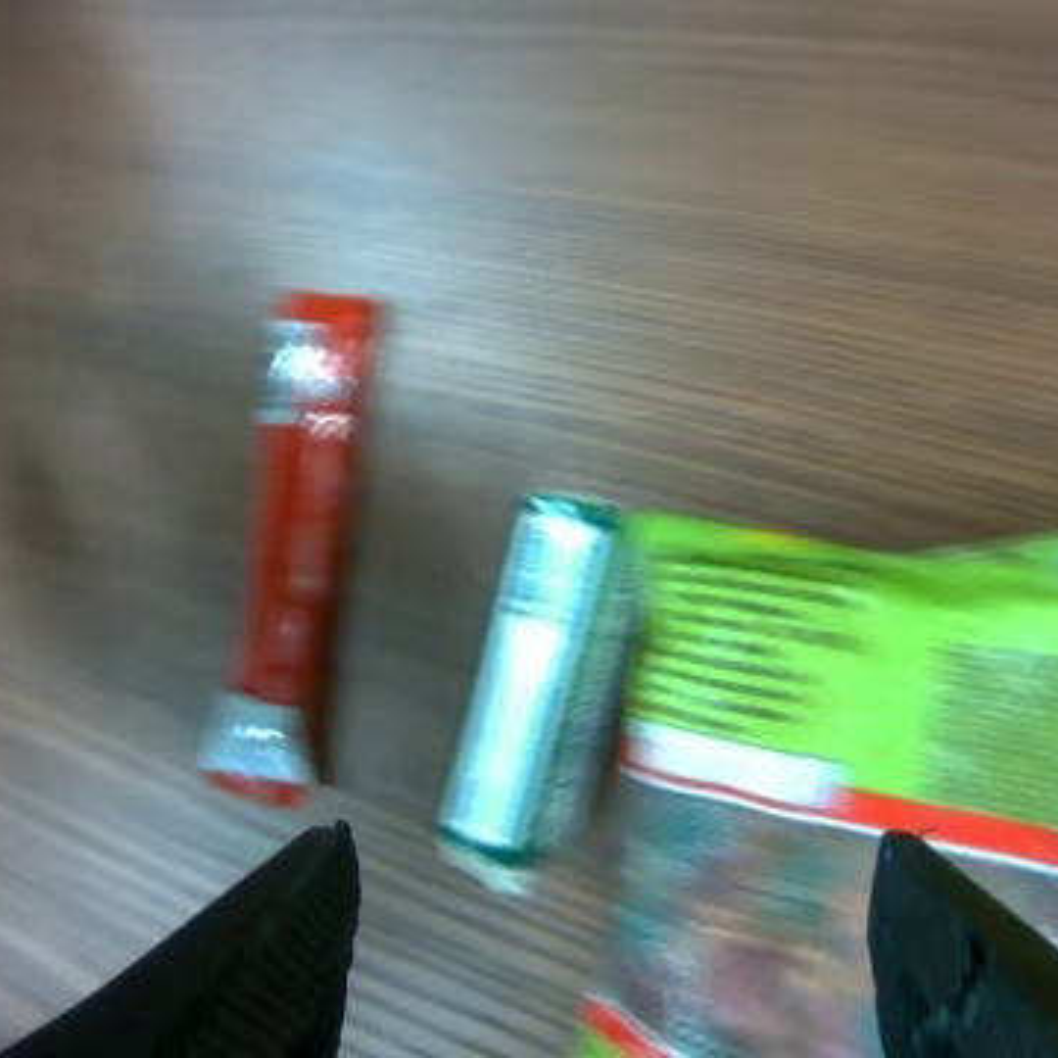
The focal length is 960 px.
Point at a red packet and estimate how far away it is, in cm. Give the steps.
Location: (263, 736)
Opposite edges: (258, 799), (316, 294)
Apparent span = √((316 - 258)² + (799 - 294)²) = 508 px
Physical span ≈ 15.4 cm
Distance from the camera = focal length · physical span / apparent span = 960 · 15.4 / 508 = 29.1 cm
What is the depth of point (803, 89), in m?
0.25
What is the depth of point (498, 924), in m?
0.27
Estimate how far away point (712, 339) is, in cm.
25.8
